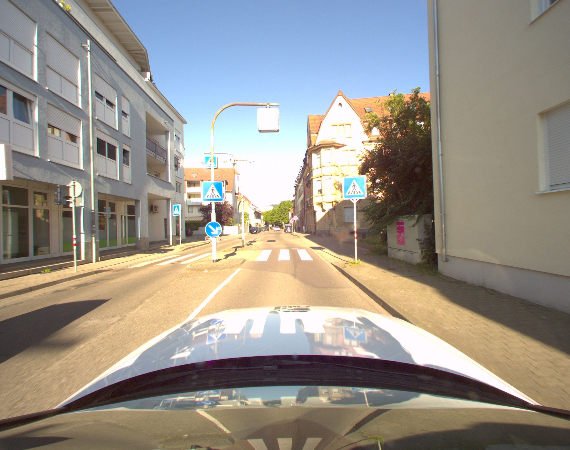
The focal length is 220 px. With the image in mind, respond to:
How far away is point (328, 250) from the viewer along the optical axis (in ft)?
40.4

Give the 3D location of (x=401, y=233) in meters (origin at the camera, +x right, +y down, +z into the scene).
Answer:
(4.25, 0.31, 7.78)

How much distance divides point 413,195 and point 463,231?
369 cm

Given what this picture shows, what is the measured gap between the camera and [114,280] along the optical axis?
724 cm

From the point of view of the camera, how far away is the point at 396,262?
7.47 meters

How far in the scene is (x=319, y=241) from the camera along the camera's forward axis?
18698 millimetres

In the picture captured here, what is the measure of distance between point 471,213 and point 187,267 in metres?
8.44

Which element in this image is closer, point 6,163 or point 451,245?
point 451,245

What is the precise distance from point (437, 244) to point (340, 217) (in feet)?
65.7

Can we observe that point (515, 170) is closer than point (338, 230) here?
Yes

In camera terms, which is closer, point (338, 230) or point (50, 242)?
point (50, 242)

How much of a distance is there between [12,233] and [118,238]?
5159 mm

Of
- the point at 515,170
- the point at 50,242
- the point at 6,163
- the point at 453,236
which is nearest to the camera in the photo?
the point at 515,170

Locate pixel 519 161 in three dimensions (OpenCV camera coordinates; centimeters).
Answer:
(413, -111, 372)

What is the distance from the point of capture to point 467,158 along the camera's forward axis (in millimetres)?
4761

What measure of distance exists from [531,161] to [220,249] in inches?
590

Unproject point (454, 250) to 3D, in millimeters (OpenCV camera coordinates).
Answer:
(4161, 608, 5213)

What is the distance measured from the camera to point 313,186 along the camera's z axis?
2660 cm

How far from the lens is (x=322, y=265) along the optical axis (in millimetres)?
8221

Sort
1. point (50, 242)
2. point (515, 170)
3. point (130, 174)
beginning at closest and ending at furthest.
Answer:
point (515, 170) < point (50, 242) < point (130, 174)

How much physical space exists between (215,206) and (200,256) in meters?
33.0

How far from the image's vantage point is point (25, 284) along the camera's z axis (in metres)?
6.76

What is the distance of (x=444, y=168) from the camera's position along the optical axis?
5439mm
